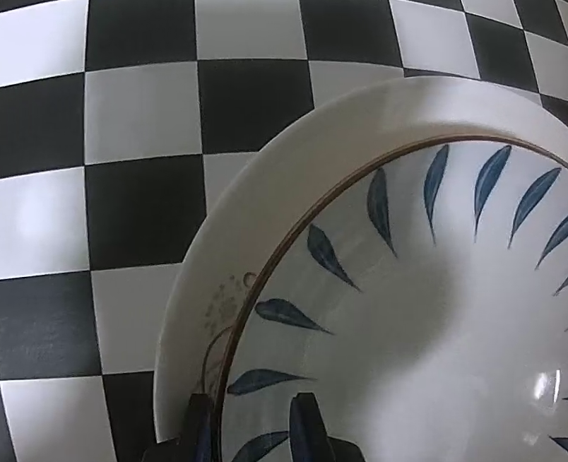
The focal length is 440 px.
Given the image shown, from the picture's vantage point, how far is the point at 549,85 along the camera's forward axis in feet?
0.64

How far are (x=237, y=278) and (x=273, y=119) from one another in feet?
0.24

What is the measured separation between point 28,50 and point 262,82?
0.10 meters

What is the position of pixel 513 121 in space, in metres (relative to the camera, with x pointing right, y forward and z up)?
(0.078, 0.131, 0.039)

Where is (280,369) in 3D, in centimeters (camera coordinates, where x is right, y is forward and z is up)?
(-0.1, 12.5, -4.1)

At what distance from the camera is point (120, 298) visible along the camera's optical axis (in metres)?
0.14

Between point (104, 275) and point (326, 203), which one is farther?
point (104, 275)

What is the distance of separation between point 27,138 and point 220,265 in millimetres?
95

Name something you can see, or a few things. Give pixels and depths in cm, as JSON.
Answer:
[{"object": "tablecloth", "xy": [32, 95], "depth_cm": 14.1}]

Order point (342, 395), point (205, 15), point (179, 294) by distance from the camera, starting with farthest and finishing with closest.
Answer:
1. point (205, 15)
2. point (342, 395)
3. point (179, 294)

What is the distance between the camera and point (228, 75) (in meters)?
0.16

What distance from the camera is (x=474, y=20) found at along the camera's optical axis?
0.19 metres

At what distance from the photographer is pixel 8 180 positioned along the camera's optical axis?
13.7 cm

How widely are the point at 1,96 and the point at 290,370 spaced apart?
148 millimetres

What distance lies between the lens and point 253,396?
0.391 ft

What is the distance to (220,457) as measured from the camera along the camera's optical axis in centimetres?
10.7

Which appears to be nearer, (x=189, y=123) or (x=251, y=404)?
(x=251, y=404)

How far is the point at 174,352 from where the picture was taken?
0.354 feet
